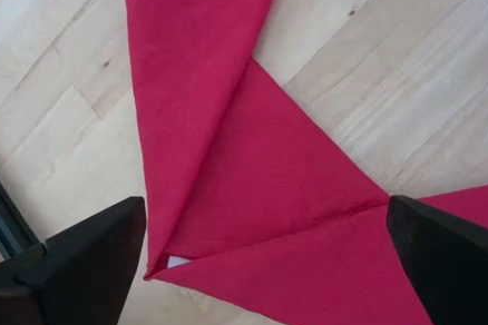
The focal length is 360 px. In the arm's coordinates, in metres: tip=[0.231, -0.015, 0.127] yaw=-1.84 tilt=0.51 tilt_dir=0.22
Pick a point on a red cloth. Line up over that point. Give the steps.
Red cloth: pixel (267, 208)
Spot straight below the gripper: (305, 200)
Gap right in the image ≈ -0.026 m
Gap up in the image ≈ -0.006 m
Image right, in the arm's axes = (cos(yaw), sin(yaw)) = (cos(-1.84), sin(-1.84)) = (-0.266, -0.964)
Image up, in the arm's axes = (-sin(yaw), cos(yaw)) = (0.964, -0.266)
Move = gap right * image right + gap up * image up = -0.026 * (-0.266, -0.964) + (-0.006) * (0.964, -0.266) = (0.001, 0.027) m
Goal = tip + move = (0.231, -0.015) + (0.001, 0.027) = (0.232, 0.012) m
Distance to move = sqrt(0.001^2 + 0.027^2) = 0.027 m
Lined up before moving (within 0.02 m)? 0.027 >= 0.02, so no
